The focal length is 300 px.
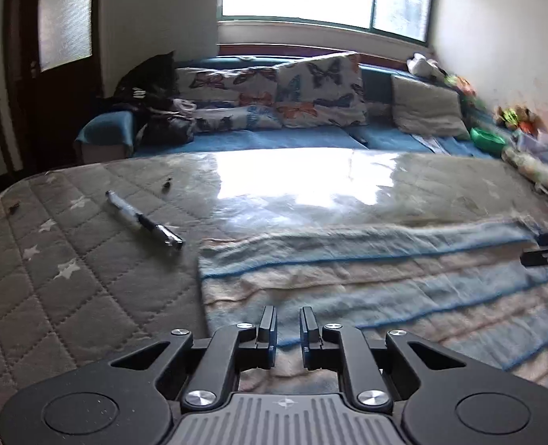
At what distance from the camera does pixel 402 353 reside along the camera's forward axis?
75 mm

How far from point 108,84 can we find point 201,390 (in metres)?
2.11

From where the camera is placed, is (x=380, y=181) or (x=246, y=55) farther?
(x=246, y=55)

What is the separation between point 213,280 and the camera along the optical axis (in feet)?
0.71

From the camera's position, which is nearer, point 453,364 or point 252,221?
point 453,364

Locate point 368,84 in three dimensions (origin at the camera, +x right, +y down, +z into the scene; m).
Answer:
(0.627, -0.944, 1.781)

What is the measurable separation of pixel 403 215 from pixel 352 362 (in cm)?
26.2

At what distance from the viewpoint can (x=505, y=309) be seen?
0.625ft

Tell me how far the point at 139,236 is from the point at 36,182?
0.913 ft

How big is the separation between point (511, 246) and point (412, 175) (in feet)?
0.58

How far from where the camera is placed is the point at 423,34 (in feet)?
7.71

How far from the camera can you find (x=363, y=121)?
173.4 cm

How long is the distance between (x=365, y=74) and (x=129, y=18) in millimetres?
1595

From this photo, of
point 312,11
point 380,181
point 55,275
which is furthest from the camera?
point 312,11

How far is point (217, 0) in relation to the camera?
1459mm

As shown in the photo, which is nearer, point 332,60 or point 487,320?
point 487,320

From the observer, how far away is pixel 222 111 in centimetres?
150.9

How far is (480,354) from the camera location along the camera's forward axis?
159mm

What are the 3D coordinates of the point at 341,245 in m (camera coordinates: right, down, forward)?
(0.058, 0.020, 0.250)

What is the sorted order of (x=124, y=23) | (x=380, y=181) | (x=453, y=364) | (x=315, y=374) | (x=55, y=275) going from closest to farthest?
(x=453, y=364), (x=315, y=374), (x=55, y=275), (x=380, y=181), (x=124, y=23)

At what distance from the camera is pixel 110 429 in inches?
1.68

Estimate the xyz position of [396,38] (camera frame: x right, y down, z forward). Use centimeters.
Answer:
(117.7, -186.3, 234.8)

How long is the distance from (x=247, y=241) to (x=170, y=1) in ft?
6.29
